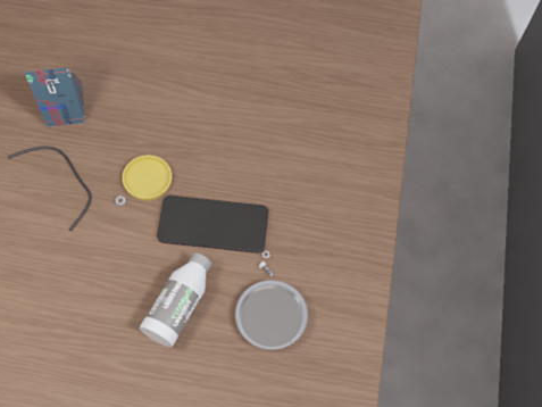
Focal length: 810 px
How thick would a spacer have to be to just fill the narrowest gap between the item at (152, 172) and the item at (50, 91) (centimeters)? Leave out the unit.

10.5

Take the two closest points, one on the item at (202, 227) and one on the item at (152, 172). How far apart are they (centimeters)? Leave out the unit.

0.6

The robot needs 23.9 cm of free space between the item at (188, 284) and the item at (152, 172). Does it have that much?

no

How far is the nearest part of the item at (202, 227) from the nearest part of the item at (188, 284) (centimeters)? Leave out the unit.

2.5

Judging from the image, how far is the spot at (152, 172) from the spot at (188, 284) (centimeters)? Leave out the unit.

21.1

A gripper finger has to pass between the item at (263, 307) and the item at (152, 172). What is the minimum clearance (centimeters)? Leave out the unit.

19.6

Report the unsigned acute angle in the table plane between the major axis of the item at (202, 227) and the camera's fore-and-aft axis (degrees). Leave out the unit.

88

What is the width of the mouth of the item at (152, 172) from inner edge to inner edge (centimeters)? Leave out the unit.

6.8

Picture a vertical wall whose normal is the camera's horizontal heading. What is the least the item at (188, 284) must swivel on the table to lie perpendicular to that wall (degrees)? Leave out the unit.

23

